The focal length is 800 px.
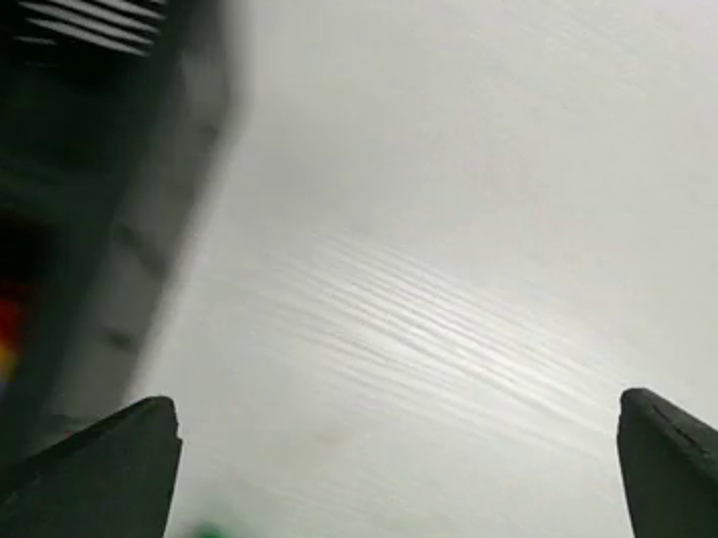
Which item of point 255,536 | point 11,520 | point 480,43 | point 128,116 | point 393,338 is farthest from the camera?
point 480,43

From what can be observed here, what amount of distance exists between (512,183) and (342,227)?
8.8 centimetres

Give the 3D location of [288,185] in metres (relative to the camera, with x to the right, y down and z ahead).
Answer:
(-0.032, -0.039, 0.380)

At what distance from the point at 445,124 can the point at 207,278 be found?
0.137 meters

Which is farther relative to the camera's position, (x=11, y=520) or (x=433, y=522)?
(x=433, y=522)

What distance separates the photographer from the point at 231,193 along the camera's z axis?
376mm

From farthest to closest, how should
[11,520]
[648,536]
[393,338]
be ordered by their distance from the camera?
[393,338] > [648,536] > [11,520]

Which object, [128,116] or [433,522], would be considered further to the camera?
[433,522]

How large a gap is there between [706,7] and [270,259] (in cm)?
27.6

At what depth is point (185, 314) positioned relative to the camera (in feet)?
1.188

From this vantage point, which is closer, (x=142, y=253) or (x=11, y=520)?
(x=11, y=520)

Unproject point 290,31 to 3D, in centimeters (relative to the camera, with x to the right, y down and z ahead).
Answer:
(-3.3, -11.4, 39.5)

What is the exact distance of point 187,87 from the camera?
0.913 feet

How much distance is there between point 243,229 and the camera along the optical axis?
373 millimetres

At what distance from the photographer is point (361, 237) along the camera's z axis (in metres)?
0.379

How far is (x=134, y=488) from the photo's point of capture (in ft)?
0.423

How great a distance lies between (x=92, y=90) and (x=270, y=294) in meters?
0.117

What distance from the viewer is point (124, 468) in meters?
0.125

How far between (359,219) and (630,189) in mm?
141

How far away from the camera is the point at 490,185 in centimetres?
39.2

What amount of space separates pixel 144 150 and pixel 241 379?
0.138 m

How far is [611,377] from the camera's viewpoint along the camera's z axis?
0.381 metres

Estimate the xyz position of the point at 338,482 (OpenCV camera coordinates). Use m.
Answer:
(-0.009, 0.095, 0.356)
